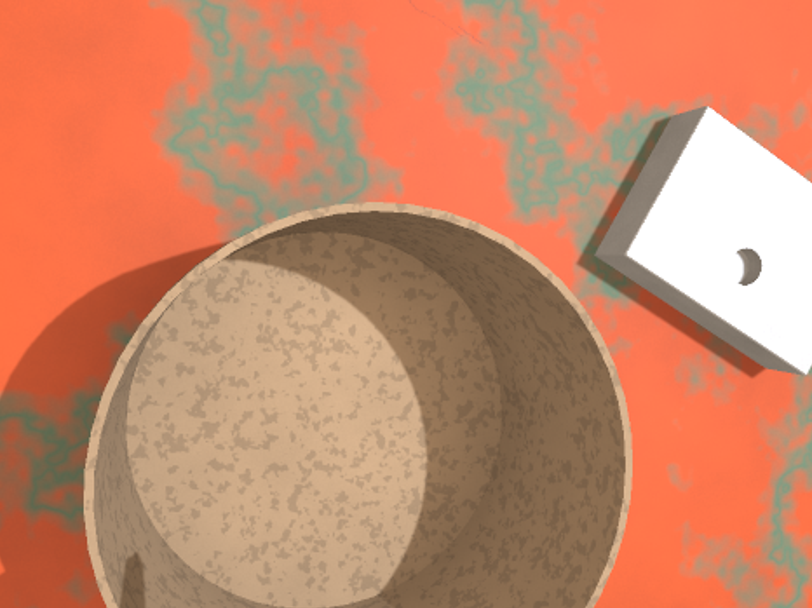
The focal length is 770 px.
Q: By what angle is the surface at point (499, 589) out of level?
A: 88 degrees
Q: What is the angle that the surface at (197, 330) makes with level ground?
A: 0 degrees
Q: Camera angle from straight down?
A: 17 degrees
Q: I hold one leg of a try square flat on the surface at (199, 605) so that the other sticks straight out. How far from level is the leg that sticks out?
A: 3 degrees
